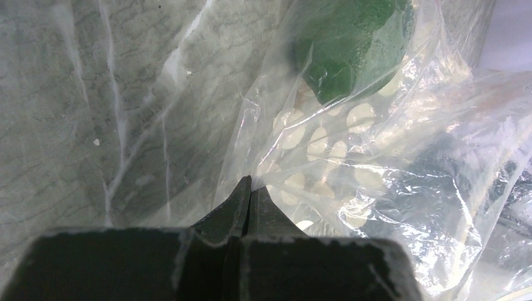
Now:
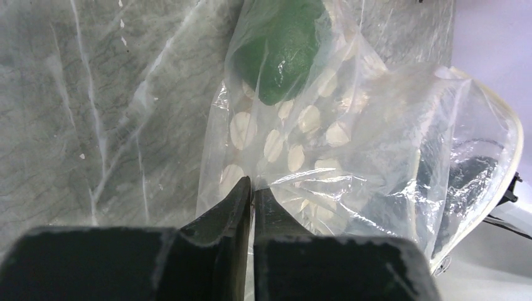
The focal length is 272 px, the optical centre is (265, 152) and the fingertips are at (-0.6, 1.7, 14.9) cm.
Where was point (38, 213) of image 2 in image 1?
[40, 212]
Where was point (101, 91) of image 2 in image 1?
[123, 58]
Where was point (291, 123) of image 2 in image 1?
[337, 120]
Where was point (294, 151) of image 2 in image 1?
[335, 151]
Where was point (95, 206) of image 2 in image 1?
[109, 203]
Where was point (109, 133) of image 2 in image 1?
[130, 113]
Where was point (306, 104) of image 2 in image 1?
[360, 101]
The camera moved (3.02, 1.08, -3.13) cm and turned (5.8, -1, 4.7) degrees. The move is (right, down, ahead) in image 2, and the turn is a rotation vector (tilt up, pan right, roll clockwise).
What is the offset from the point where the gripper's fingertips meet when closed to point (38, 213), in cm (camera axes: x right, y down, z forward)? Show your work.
Match in image 1: (40, 212)
Lens distortion: small
With the camera's turn undone = (40, 212) rotated by (-5.8, 1, -4.7) degrees = (48, 259)
Disparity in y = 259 - 213 = 46 px
Pixels from centre = 259 - 152 = 107 px
Depth = (focal length * move down - pixels from centre * move ahead) / disparity = (272 * 1.08 - 107 * (-3.13)) / 46 = (293.76 - (-334.91)) / 46 = 628.67 / 46 = 13.7 cm
Right of the camera: about -11.6 cm
Down from the camera: about 3.1 cm
From the fingertips = (right, down, depth) - fingertips = (-11.6, 3.1, 13.7) - (-0.6, 1.7, 14.9) = (-11.0, 1.4, -1.2) cm
Would the fingertips close on that exact spot? no
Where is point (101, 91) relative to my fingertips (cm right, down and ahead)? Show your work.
Match in image 1: (123, 58)
Lens distortion: small
With the camera's turn undone = (123, 58) rotated by (-5.8, 1, -4.7) degrees = (127, 100)
Disparity in x = 127 - 101 = 26 px
Pixels from centre = 127 - 265 = -138 px
Depth = (focal length * move right - pixels from centre * move ahead) / disparity = (272 * 3.02 - (-138) * (-3.13)) / 26 = (821.44 - 431.94) / 26 = 389.5 / 26 = 15.0 cm
Right of the camera: about -9.2 cm
Down from the camera: about -3.4 cm
From the fingertips = (right, down, depth) - fingertips = (-9.2, -3.4, 15.0) - (-0.6, 1.7, 14.9) = (-8.6, -5.1, 0.1) cm
Would the fingertips close on that exact spot? no
